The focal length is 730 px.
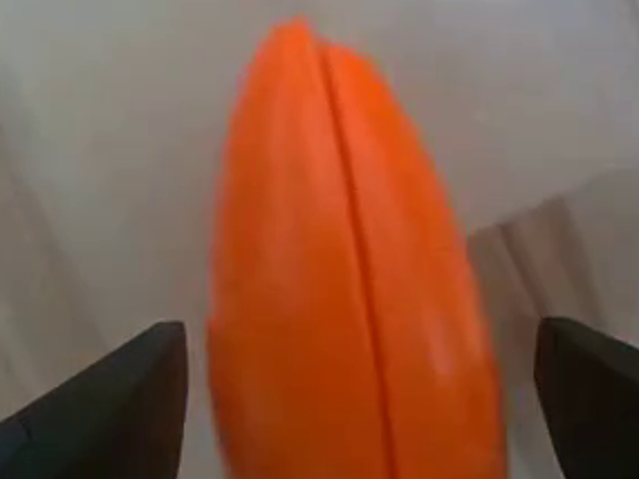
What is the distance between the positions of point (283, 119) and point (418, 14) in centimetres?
3.5

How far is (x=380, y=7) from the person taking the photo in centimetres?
11.0

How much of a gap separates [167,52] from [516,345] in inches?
2.83

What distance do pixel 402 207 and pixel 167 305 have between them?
5.0cm

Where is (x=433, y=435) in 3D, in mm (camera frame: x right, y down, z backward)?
(13, 22, -84)

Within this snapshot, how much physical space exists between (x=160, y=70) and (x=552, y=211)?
0.212ft

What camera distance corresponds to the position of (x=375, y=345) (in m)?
0.084

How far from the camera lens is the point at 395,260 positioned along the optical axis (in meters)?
0.084

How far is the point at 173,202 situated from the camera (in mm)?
115

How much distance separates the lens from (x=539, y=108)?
112 mm

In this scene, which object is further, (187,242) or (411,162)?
(187,242)

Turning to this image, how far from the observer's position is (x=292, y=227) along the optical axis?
0.085 m

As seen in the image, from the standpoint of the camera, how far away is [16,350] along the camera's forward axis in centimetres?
11.9

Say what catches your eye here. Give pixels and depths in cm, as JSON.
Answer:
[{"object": "orange carrot", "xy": [355, 383], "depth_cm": 8.4}]

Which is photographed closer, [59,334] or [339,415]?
[339,415]

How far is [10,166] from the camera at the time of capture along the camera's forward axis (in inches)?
4.49

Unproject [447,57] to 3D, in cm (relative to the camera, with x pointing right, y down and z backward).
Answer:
(1.9, -2.8, -11.1)
